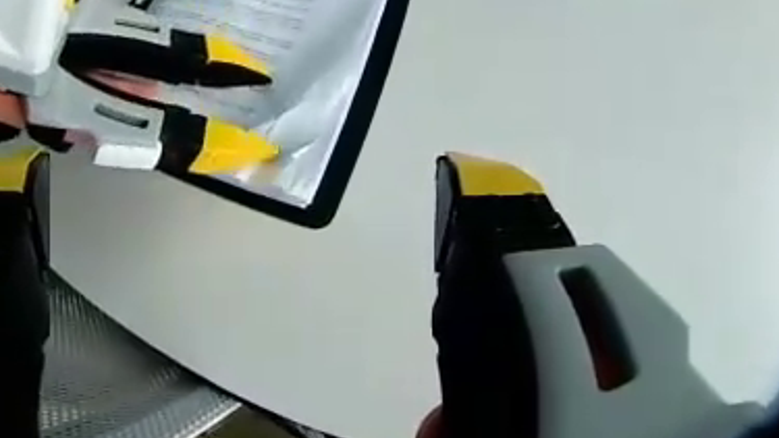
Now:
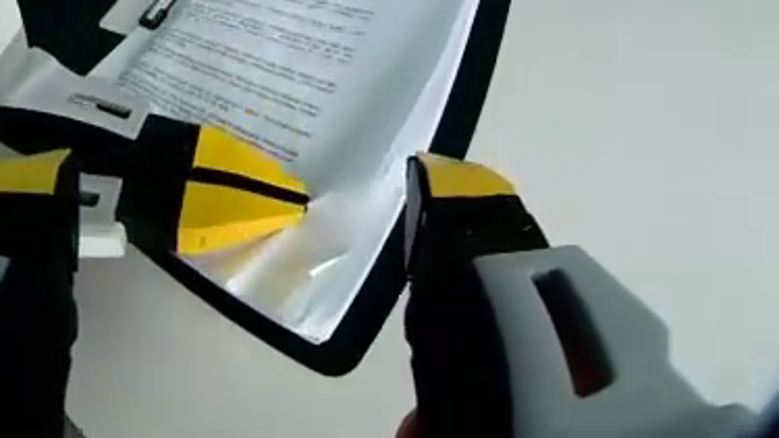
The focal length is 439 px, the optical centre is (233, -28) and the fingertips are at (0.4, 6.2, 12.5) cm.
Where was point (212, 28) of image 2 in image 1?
[196, 5]
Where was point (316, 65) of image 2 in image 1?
[277, 31]
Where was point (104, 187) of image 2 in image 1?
[152, 115]
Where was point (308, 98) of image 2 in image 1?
[272, 52]
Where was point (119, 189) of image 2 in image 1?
[162, 116]
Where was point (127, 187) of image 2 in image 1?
[168, 115]
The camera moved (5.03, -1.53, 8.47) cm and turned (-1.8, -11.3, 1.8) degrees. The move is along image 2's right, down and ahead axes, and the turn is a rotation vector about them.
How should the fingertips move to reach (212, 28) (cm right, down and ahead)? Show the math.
Match in image 1: (196, 5)
Lens distortion: small
Corrected for the turn = (196, 5) rotated by (1.8, 11.3, -1.8) degrees = (284, -9)
Disparity in x = 284 - 212 = 72 px
Pixels from centre = 284 - 233 = 51 px
Depth = (focal length × move right - pixels from centre × move ahead) / disparity = (439 × 5.03 - 51 × 8.47) / 72 = (2208.17 - 431.97) / 72 = 1776.2 / 72 = 24.7 cm
Right of the camera = (x - centre x) × depth / focal length = (212 - 233) × 24.7 / 439 = -1.2 cm
Down from the camera = (y - centre y) × depth / focal length = (28 - (-28)) × 24.7 / 439 = 3.2 cm
From the fingertips = (right, down, depth) - fingertips = (-1.2, 3.2, 24.7) - (0.4, 6.2, 12.5) = (-1.6, -3.0, 12.2) cm
Would the fingertips close on that exact spot? no
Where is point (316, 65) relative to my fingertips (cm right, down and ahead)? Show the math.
Match in image 1: (277, 31)
Lens distortion: small
Corrected for the turn = (277, 31) rotated by (1.8, 11.3, -1.8) degrees = (369, 16)
Disparity in x = 369 - 316 = 53 px
Pixels from centre = 369 - 233 = 136 px
Depth = (focal length × move right - pixels from centre × move ahead) / disparity = (439 × 5.03 - 136 × 8.47) / 53 = (2208.17 - 1151.92) / 53 = 1056.25 / 53 = 19.9 cm
Right of the camera ≈ 3.9 cm
Down from the camera ≈ 4.4 cm
From the fingertips = (right, down, depth) - fingertips = (3.9, 4.4, 19.9) - (0.4, 6.2, 12.5) = (3.5, -1.8, 7.4) cm
Would the fingertips close on that exact spot? no
